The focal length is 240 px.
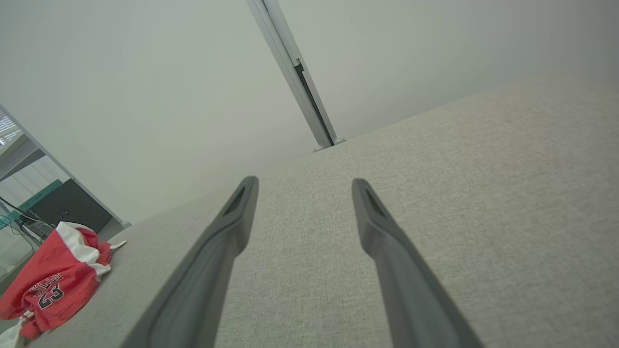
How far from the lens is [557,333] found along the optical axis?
0.121 m

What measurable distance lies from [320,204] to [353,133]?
45.7 centimetres

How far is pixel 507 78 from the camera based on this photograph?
575mm

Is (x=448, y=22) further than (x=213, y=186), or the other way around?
(x=213, y=186)

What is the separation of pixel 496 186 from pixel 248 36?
0.615 m

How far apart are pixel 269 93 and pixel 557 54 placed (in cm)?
72.0

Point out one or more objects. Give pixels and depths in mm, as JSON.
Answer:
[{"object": "garment", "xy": [53, 280], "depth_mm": 358}]

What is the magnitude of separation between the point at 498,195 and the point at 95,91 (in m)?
1.015

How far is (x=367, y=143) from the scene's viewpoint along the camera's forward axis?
15.31 inches

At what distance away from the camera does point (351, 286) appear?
0.194 meters

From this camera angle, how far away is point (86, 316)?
33.2cm

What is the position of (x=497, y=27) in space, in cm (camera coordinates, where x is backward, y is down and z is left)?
(-52.1, -33.1, -43.2)

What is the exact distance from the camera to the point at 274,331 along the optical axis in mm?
194

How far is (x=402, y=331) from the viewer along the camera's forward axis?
0.190ft

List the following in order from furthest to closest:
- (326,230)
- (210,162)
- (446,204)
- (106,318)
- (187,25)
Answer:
(210,162)
(187,25)
(106,318)
(326,230)
(446,204)

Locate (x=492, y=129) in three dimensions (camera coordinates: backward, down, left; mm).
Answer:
(-275, -49, -217)

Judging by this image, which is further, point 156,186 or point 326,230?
point 156,186

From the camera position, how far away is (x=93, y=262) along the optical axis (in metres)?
0.395
